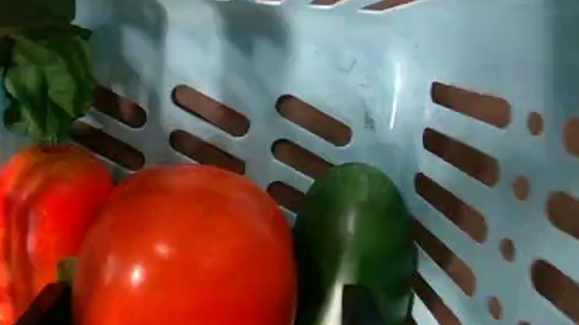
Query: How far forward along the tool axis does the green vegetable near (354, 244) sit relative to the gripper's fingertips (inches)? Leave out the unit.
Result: 0.3
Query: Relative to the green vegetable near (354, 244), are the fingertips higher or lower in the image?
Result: lower
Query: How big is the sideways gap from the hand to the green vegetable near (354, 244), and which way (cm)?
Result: right by 4.8
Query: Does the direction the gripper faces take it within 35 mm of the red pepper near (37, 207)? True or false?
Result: false
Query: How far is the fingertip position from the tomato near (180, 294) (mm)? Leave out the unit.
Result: 32
